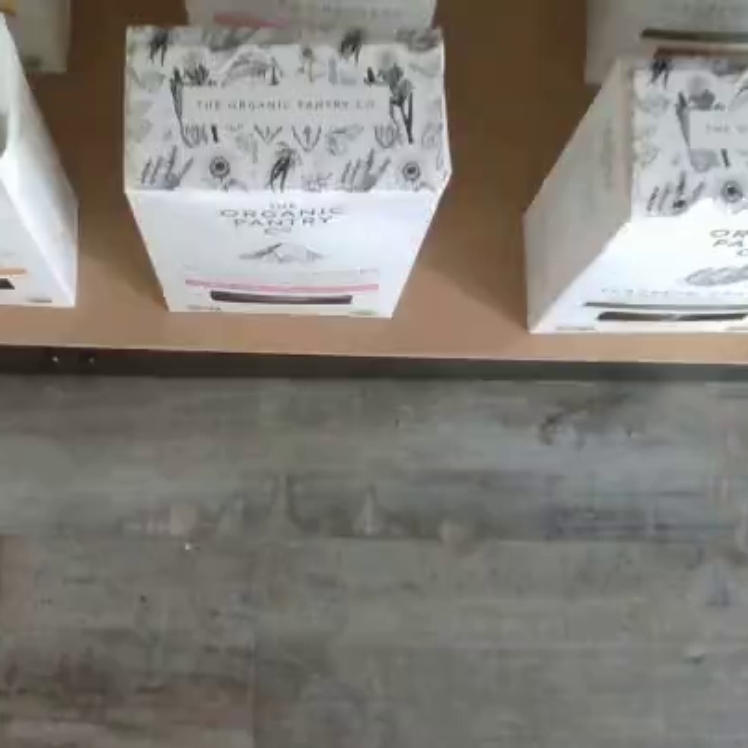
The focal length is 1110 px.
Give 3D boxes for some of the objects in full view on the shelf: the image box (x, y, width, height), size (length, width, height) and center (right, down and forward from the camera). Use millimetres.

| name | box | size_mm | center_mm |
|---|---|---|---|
| white cardboard box | [124, 28, 327, 289] | [118, 67, 187] | [-41, -76, 513] |

